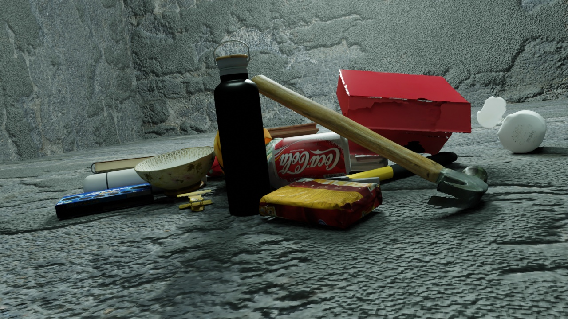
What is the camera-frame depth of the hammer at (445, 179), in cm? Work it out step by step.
Edges: (259, 92), (487, 190)
Physical span across the view ≈ 32.0 cm
Span in the image = √((487 − 259)² + (190 − 92)²) = 248 px
Focal length ≈ 410 px
Depth = focal length × physical span / span in the image = 410 × 32.0 / 248 = 52.9 cm
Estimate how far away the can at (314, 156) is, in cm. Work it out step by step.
Edges: (268, 164), (349, 154)
Physical span across the view ≈ 11.6 cm
Span in the image = √((349 − 268)² + (164 − 154)²) = 82 px
Depth = focal length × physical span / span in the image = 410 × 11.6 / 82 = 58.0 cm
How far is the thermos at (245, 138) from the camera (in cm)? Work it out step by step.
Edges: (231, 40), (247, 216)
Physical span across the view ≈ 24.0 cm
Span in the image = √((247 − 231)² + (216 − 40)²) = 177 px
Depth = focal length × physical span / span in the image = 410 × 24.0 / 177 = 55.6 cm
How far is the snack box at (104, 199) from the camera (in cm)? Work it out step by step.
Edges: (55, 209), (152, 192)
Physical span across the view ≈ 17.0 cm
Span in the image = √((152 − 55)² + (209 − 192)²) = 98 px
Depth = focal length × physical span / span in the image = 410 × 17.0 / 98 = 71.1 cm
